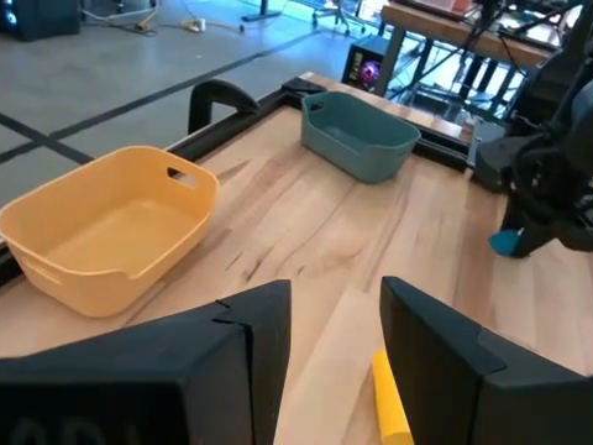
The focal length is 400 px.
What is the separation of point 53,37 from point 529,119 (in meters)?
3.36

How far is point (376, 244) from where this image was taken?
42.5 centimetres

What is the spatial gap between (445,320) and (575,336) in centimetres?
39.0

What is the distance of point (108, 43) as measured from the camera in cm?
300.6

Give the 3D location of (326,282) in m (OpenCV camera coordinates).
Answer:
(0.028, 0.055, 0.368)

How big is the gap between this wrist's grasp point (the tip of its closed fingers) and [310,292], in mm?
248

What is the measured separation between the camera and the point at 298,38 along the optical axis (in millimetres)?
4081

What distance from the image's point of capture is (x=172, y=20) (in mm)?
3708

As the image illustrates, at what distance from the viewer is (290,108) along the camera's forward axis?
655 mm

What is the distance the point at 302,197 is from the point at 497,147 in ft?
0.69

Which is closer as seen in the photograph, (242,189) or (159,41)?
(242,189)

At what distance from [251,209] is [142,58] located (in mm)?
2943

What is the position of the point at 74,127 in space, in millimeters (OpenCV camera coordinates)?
(-1132, -482, 2038)

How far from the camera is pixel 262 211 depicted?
1.415 ft

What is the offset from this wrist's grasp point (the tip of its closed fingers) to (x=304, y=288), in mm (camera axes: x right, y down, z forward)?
(-3, 39, 247)

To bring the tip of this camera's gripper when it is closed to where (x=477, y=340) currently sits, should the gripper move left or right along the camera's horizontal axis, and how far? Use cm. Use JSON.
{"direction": "right", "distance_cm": 2.1}

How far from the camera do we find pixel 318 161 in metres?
0.54

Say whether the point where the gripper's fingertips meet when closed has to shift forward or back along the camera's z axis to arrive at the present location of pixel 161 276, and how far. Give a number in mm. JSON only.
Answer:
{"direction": "forward", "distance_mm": 213}

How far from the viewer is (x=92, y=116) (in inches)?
85.00

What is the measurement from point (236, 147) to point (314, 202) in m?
0.14

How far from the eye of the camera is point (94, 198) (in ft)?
1.13

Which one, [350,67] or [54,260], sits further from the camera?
[350,67]

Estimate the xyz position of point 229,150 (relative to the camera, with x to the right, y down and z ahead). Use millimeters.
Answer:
(-87, -93, 518)

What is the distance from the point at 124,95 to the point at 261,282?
243.4 centimetres

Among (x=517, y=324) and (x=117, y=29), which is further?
(x=117, y=29)

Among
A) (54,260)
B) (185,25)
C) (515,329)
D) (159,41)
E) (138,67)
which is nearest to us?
(54,260)

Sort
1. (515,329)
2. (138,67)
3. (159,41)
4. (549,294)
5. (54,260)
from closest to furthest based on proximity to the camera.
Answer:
1. (54,260)
2. (515,329)
3. (549,294)
4. (138,67)
5. (159,41)
